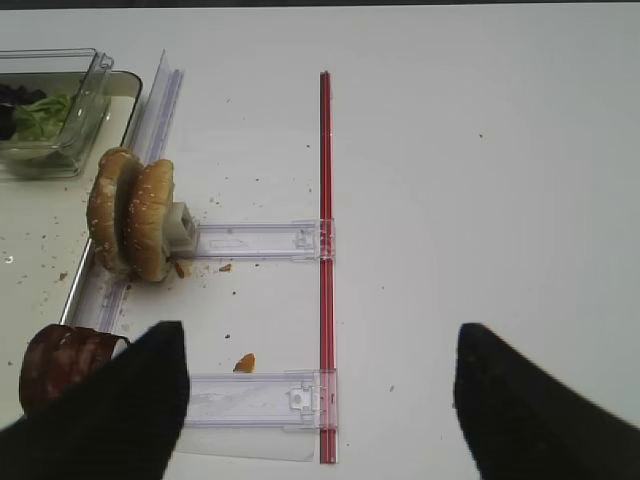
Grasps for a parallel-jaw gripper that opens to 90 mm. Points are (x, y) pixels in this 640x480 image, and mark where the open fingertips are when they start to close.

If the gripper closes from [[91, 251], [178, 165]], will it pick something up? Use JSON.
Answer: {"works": true}

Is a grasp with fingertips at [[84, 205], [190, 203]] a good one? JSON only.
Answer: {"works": true}

